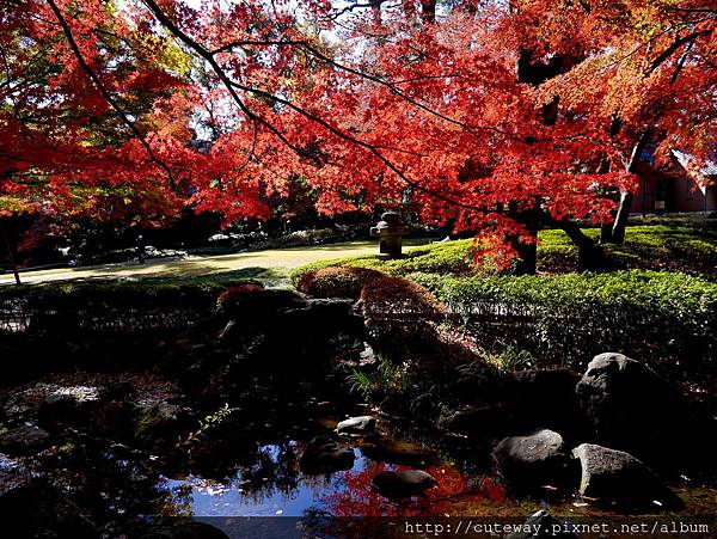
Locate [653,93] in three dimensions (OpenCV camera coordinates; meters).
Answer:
(6.20, -3.70, 9.43)

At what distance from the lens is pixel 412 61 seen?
927 centimetres

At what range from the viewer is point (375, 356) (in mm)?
8383

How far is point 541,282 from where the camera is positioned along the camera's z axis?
791 centimetres

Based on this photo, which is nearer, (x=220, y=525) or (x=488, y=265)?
(x=220, y=525)

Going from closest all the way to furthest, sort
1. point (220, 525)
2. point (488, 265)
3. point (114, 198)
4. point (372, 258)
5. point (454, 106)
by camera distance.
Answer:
point (220, 525)
point (454, 106)
point (488, 265)
point (372, 258)
point (114, 198)

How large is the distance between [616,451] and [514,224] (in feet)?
9.09

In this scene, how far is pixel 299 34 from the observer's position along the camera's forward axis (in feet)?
30.9

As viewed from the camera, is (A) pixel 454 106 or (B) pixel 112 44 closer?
(A) pixel 454 106

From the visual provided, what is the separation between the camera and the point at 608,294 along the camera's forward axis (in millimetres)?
6801

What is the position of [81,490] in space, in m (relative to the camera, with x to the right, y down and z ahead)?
(-2.90, 2.31, 4.69)

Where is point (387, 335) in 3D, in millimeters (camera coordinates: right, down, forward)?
(556, 1249, 8516)

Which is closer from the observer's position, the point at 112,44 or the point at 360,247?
the point at 112,44

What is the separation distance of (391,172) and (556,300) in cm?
371

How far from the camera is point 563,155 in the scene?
26.5ft

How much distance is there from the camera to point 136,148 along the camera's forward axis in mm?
9078

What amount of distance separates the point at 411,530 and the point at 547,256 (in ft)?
35.4

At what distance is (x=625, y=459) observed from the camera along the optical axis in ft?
14.8

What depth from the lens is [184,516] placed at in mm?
4273

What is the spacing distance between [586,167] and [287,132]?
1628 cm

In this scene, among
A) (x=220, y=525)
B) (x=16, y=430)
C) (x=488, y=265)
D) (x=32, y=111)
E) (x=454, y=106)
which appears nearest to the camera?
(x=220, y=525)

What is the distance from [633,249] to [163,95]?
14.8 meters

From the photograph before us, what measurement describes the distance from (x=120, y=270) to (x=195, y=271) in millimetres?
5477
